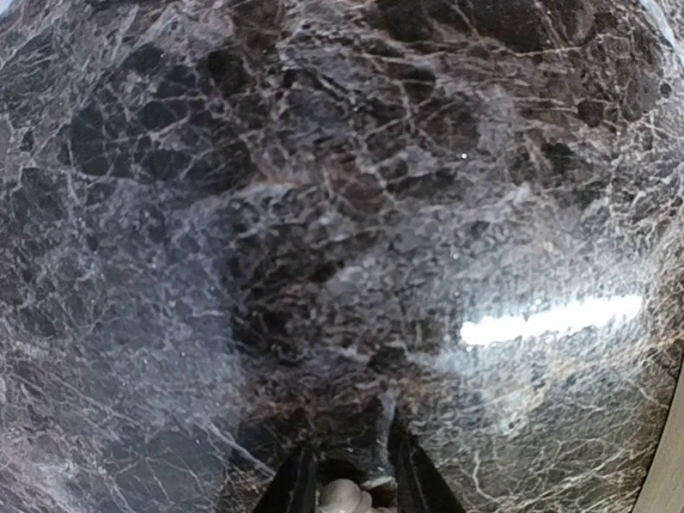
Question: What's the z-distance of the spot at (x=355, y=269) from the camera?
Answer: ~7.6 cm.

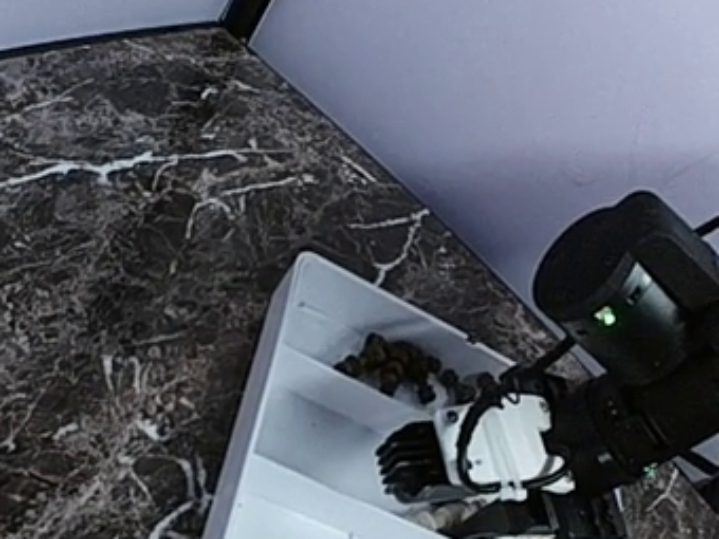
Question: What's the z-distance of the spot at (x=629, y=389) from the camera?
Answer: ~33.5 cm.

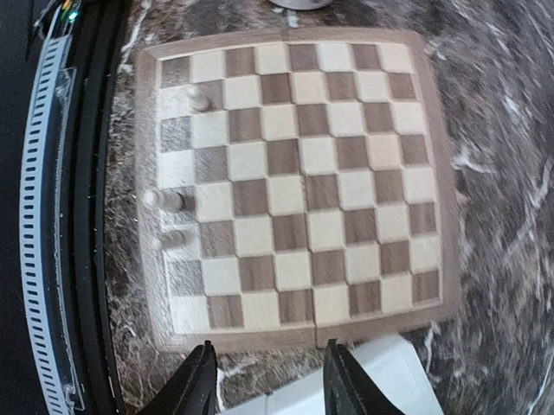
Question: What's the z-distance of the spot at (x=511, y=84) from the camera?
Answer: ~26.5 cm.

